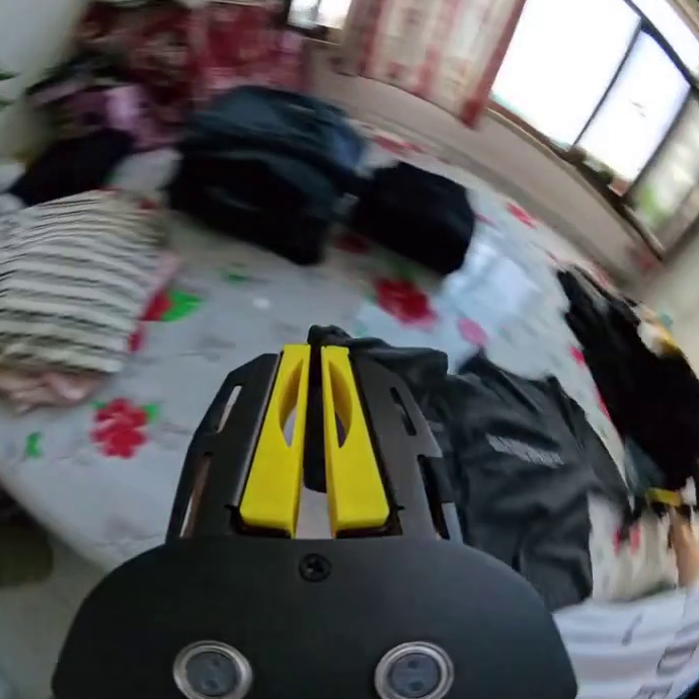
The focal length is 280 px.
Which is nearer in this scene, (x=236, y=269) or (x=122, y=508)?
(x=122, y=508)

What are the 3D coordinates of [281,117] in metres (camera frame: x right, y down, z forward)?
(-0.125, -0.465, 0.444)

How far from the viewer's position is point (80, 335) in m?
0.264

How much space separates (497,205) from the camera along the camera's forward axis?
1.228m

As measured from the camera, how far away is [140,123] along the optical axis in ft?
1.852

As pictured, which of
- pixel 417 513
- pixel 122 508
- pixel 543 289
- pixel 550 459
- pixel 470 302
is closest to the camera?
pixel 417 513

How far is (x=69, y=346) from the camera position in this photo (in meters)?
0.250

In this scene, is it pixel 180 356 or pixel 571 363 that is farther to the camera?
pixel 571 363

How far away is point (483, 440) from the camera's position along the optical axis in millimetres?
456

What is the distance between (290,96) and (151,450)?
752 mm

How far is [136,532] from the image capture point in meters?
0.238

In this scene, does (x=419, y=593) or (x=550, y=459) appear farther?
(x=550, y=459)

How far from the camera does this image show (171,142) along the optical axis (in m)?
0.681

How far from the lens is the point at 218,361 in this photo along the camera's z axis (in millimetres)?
388

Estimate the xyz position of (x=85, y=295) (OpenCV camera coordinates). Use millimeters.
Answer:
(-361, -75, 279)

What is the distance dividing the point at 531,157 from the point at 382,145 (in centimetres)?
99.0

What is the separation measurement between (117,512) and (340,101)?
79.87 inches

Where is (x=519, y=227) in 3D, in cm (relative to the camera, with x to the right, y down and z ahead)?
(82.6, -57.4, 116.7)

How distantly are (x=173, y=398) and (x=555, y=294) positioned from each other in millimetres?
1212

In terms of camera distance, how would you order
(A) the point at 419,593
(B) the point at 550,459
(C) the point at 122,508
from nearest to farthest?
(A) the point at 419,593 → (C) the point at 122,508 → (B) the point at 550,459

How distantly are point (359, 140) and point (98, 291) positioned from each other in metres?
0.600

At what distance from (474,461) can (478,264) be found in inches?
23.39

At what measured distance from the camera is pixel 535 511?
41.8 cm
